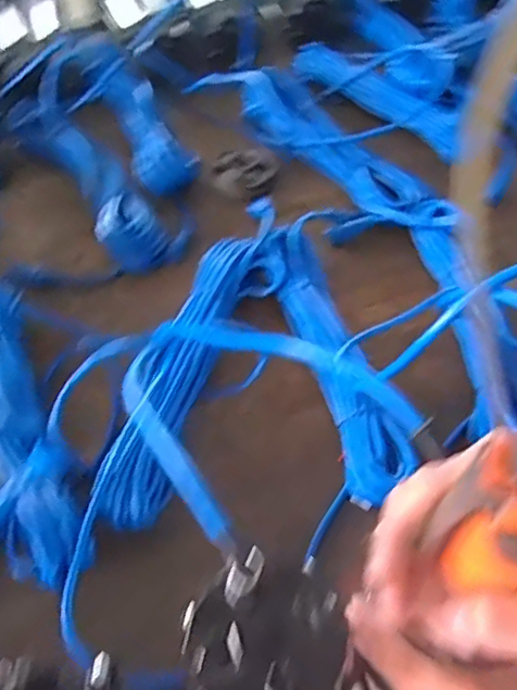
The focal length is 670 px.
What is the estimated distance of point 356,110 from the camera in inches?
39.17

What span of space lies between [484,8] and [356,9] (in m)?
0.220

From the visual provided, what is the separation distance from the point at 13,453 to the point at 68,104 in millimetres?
560

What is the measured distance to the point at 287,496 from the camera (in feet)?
2.344

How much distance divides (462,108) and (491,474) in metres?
0.856

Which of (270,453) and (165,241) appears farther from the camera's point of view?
(165,241)

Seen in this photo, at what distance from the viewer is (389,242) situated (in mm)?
831

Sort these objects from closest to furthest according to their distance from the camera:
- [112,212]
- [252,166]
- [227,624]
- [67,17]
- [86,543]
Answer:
[227,624], [86,543], [112,212], [252,166], [67,17]

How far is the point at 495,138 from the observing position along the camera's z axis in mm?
946

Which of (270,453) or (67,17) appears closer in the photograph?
(270,453)

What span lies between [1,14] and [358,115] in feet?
1.964

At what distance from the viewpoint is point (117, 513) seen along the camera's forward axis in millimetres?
603

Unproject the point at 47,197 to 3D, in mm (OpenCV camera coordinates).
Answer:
(-275, -197, 912)

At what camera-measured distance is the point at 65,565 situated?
58.4 cm

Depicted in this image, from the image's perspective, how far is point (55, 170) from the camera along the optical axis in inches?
36.10

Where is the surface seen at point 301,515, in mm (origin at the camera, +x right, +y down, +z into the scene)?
(47, 178, 709)

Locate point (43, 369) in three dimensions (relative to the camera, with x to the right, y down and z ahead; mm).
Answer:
(-222, 25, 736)

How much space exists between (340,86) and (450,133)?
181 millimetres

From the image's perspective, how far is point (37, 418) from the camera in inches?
26.96

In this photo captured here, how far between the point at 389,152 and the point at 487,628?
847 millimetres

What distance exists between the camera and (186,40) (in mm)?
1062

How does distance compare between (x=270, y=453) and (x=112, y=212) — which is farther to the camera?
(x=112, y=212)

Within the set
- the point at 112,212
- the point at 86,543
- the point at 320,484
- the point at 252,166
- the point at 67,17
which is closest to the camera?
the point at 86,543
